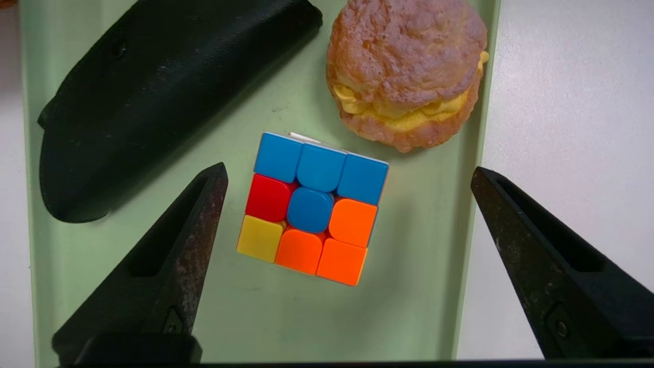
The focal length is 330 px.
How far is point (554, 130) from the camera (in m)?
0.177
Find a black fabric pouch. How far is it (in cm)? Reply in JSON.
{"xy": [153, 97], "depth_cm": 16.1}
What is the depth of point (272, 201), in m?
0.142
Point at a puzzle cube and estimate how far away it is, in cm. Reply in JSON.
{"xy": [312, 207], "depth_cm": 14.1}
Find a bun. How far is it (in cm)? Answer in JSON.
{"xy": [406, 71], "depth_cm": 12.9}
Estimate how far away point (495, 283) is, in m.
0.191
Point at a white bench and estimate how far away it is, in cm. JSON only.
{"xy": [562, 128], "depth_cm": 17.7}
